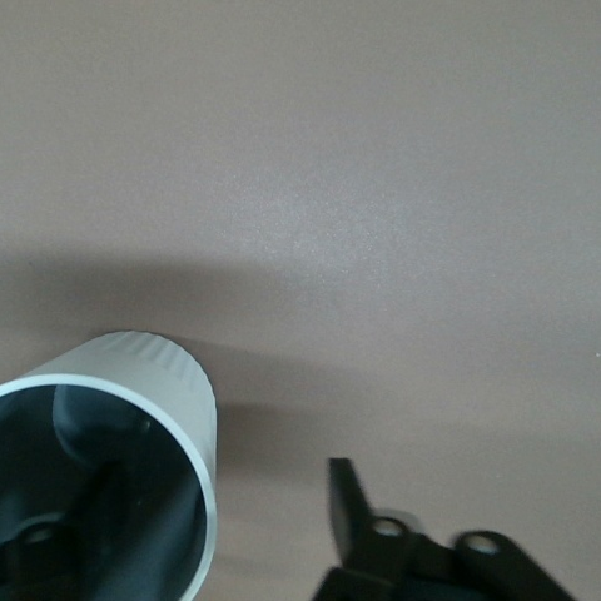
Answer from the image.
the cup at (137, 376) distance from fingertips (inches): 1.8
